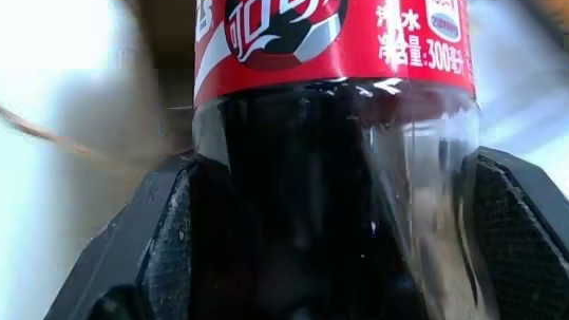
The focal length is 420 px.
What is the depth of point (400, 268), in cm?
6.8
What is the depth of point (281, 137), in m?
0.072
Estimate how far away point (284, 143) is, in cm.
7.1
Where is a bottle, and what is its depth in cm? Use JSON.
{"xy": [337, 261], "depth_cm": 6.8}
